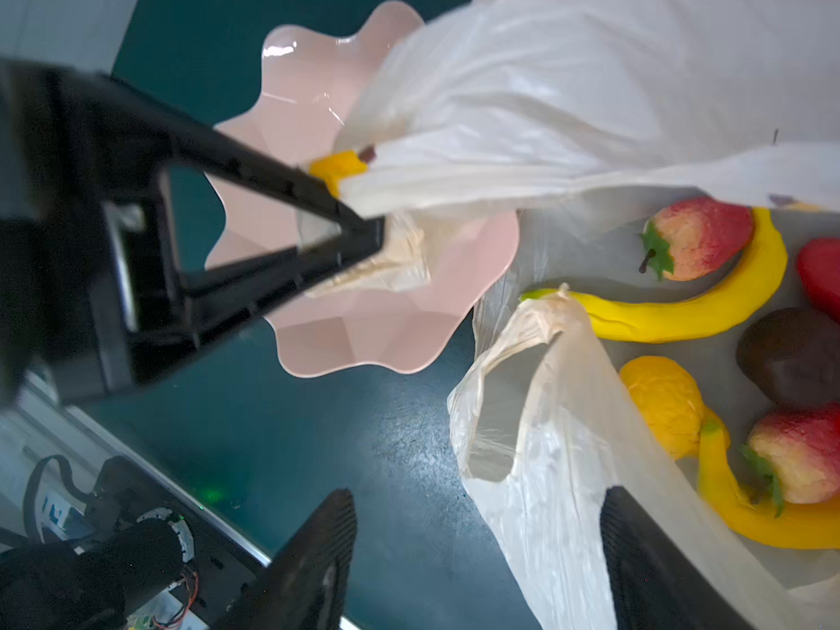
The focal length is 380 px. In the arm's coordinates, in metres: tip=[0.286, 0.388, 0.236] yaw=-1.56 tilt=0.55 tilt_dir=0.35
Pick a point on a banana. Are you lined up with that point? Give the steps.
Banana: at (700, 316)
Spot straight below the gripper: (524, 384)
Gap right in the image: about 0.127 m
Gap up in the image: about 0.053 m
Image right, in the arm's axes = (cos(yaw), sin(yaw)) = (cos(-1.56), sin(-1.56)) = (0.011, -1.000)
Image up, in the arm's axes = (-sin(yaw), cos(yaw)) = (1.000, 0.011)
Move = gap right * image right + gap up * image up = 0.127 * (0.011, -1.000) + 0.053 * (1.000, 0.011) = (0.054, -0.126) m
New position = tip + move = (0.286, 0.388) + (0.054, -0.126) = (0.340, 0.262) m
Length of the move = sqrt(0.054^2 + (-0.126)^2) = 0.137 m
Lined up (within 0.02 m)? 0.137 >= 0.02, so no
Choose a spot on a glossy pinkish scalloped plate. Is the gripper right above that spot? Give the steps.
Glossy pinkish scalloped plate: at (341, 330)
Spot straight below the gripper: (524, 384)
Gap right in the image: about -0.145 m
Gap up in the image: about 0.041 m
Image right, in the arm's axes = (cos(yaw), sin(yaw)) = (cos(-1.56), sin(-1.56)) = (0.011, -1.000)
Image up, in the arm's axes = (-sin(yaw), cos(yaw)) = (1.000, 0.011)
Move = gap right * image right + gap up * image up = -0.145 * (0.011, -1.000) + 0.041 * (1.000, 0.011) = (0.039, 0.145) m
New position = tip + move = (0.286, 0.388) + (0.039, 0.145) = (0.325, 0.533) m
Length of the move = sqrt(0.039^2 + 0.145^2) = 0.150 m
Lined up (within 0.02 m)? 0.150 >= 0.02, so no
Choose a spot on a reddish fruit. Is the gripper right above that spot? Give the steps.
Reddish fruit: at (696, 232)
Spot straight below the gripper: (524, 384)
Gap right in the image: about 0.121 m
Gap up in the image: about 0.108 m
Image right, in the arm's axes = (cos(yaw), sin(yaw)) = (cos(-1.56), sin(-1.56)) = (0.011, -1.000)
Image up, in the arm's axes = (-sin(yaw), cos(yaw)) = (1.000, 0.011)
Move = gap right * image right + gap up * image up = 0.121 * (0.011, -1.000) + 0.108 * (1.000, 0.011) = (0.109, -0.120) m
New position = tip + move = (0.286, 0.388) + (0.109, -0.120) = (0.395, 0.268) m
Length of the move = sqrt(0.109^2 + (-0.120)^2) = 0.162 m
Lined up (within 0.02 m)? 0.162 >= 0.02, so no
